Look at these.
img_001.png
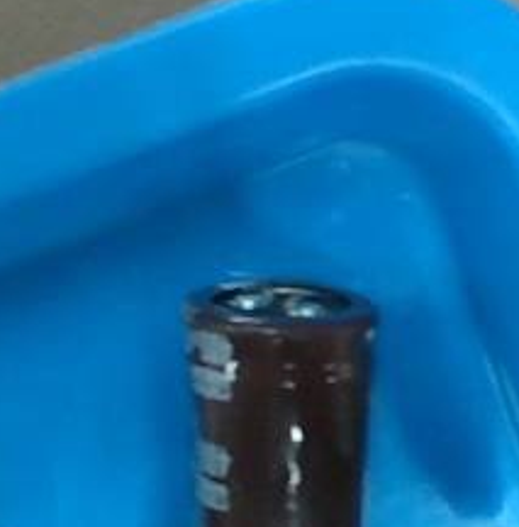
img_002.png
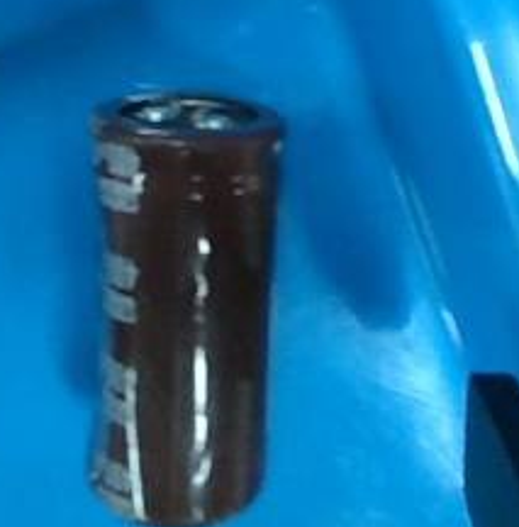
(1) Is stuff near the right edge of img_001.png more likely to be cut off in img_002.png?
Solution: no
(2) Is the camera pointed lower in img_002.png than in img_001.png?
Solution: yes
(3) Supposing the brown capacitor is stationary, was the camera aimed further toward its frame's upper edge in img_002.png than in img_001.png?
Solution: no
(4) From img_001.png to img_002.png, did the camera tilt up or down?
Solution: down
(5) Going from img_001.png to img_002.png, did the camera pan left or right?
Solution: right
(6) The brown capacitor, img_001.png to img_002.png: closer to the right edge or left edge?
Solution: left edge
